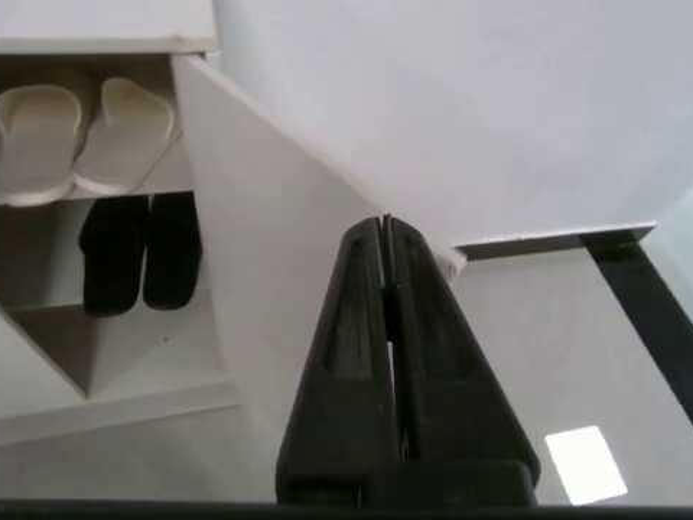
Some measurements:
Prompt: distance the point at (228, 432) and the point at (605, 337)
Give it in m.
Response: ~0.987 metres

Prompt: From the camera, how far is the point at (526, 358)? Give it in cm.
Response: ~118.9 centimetres

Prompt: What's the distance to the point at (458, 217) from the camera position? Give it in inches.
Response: ~46.1 inches

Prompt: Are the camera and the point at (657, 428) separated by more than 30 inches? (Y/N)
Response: Y

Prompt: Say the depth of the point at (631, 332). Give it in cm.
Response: ~126.6 centimetres

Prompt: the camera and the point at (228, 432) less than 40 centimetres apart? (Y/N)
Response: N

